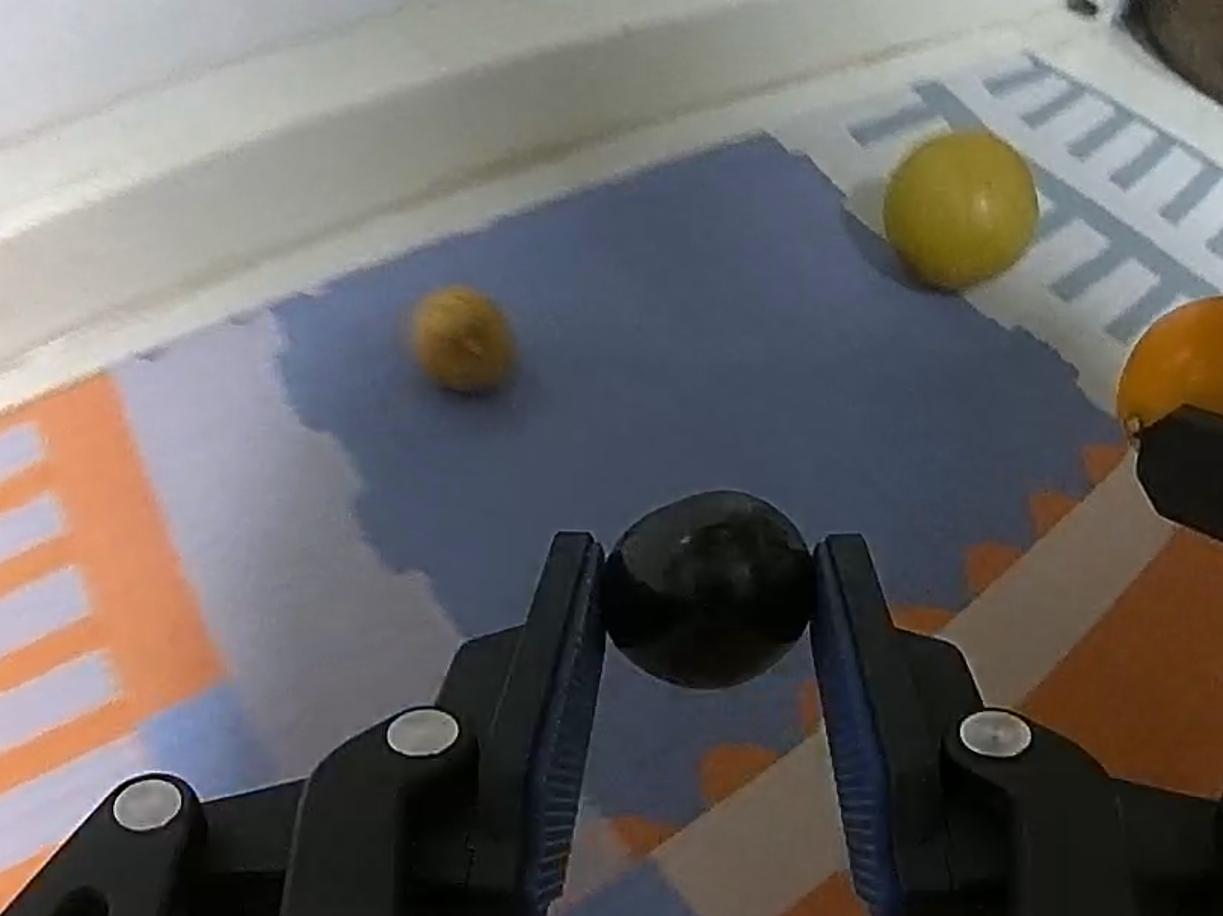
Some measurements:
Prompt: Pick the nearer of the small tan fruit near (461, 338) and the dark round fruit near (711, 605).
Response: the dark round fruit

Prompt: Do you know how wide the small tan fruit near (461, 338) is? A rough figure will do.
Response: 3 cm

Prompt: For this image, determine the depth of the patterned mat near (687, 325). A rough figure will do.
Response: 27 cm

Prompt: Depth estimate for the yellow round fruit near (959, 209), please. A rough figure will do.
Response: 27 cm

